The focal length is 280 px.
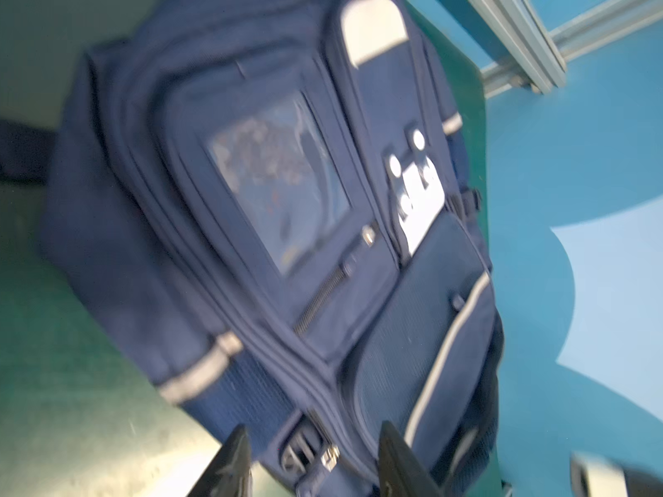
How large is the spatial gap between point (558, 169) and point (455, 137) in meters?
0.232

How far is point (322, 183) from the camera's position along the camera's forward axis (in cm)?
18.1

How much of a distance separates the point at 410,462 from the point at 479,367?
291 millimetres

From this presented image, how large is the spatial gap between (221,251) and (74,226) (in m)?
0.059

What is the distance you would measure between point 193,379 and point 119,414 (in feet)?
0.180

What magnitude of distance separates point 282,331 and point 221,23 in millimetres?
154

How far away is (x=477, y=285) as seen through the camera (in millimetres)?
320

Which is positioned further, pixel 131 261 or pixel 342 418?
pixel 342 418

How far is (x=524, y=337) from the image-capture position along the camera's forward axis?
0.479 meters

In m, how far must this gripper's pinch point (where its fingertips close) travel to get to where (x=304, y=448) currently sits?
0.111

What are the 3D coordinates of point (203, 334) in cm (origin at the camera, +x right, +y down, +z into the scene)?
(-6.4, 4.0, 13.4)

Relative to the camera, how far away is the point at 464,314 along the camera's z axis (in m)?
0.298

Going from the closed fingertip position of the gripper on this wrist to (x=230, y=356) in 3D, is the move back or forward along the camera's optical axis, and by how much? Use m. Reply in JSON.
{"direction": "forward", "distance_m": 0.049}

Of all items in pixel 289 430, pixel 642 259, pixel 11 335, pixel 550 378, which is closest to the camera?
pixel 11 335

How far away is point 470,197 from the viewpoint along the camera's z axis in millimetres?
341

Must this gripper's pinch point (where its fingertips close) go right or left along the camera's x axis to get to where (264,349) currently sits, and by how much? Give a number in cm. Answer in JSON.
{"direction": "left", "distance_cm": 3.2}

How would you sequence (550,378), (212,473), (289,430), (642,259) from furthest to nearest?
(550,378) → (642,259) → (289,430) → (212,473)

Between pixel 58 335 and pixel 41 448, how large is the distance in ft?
0.164

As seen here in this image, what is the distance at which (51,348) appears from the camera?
12.4 centimetres

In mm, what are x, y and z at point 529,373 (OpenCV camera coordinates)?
(328, 196, 476)

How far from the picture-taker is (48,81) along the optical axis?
130mm

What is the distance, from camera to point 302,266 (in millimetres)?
169

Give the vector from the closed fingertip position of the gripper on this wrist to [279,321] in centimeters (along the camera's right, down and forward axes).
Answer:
(-2.4, -1.5, 6.2)

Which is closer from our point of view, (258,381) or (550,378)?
(258,381)

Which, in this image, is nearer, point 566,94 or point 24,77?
point 24,77

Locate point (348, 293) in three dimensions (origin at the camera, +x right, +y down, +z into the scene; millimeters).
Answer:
(11, 30, 194)

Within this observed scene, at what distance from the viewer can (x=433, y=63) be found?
0.289 m
